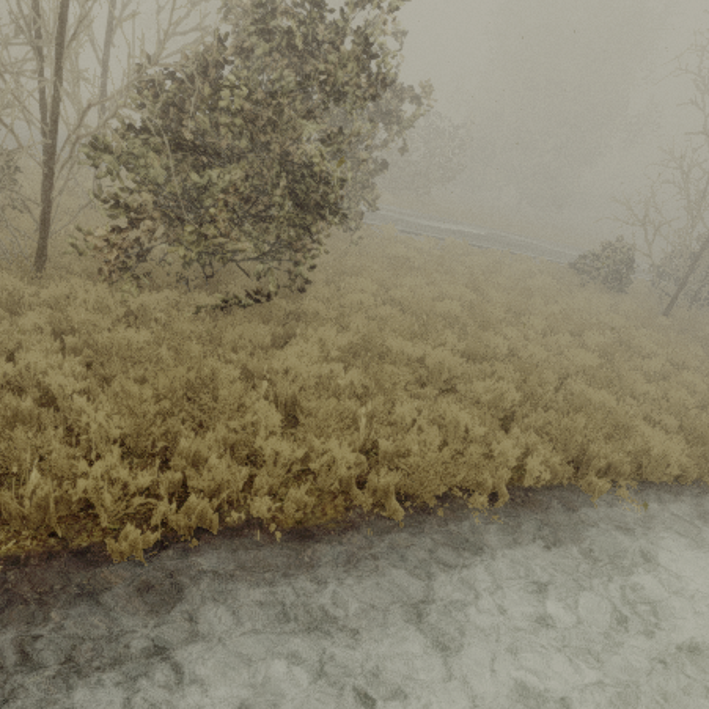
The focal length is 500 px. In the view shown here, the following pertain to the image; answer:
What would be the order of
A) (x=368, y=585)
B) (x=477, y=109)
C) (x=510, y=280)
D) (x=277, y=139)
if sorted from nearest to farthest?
1. (x=368, y=585)
2. (x=277, y=139)
3. (x=510, y=280)
4. (x=477, y=109)

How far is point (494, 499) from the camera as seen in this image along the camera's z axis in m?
5.71

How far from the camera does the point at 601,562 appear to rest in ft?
17.3

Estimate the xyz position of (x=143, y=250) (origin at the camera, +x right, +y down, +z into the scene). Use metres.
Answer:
(-3.35, -1.64, 8.23)

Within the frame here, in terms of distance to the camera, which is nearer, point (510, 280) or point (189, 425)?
point (189, 425)

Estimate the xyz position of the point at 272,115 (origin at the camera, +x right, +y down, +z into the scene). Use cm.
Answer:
(-107, -314, 679)

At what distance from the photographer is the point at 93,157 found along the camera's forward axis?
6.74 metres

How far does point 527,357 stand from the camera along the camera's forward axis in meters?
9.65

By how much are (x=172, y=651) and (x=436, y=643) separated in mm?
2005

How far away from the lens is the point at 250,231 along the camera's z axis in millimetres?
8478

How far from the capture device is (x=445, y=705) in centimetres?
358

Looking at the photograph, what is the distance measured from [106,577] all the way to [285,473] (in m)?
1.91

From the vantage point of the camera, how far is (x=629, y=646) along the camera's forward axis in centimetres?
440

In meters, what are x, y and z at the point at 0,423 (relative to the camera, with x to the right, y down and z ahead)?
(-3.22, 0.64, 4.71)

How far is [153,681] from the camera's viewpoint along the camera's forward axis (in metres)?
3.27

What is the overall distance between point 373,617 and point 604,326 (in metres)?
11.9

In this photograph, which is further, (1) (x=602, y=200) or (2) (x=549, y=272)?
(1) (x=602, y=200)

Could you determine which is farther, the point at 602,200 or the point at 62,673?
the point at 602,200

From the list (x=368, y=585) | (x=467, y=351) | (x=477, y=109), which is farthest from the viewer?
(x=477, y=109)

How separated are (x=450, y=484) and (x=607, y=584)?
1.89 metres

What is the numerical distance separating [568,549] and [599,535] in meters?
0.61

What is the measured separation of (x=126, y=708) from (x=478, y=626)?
272cm
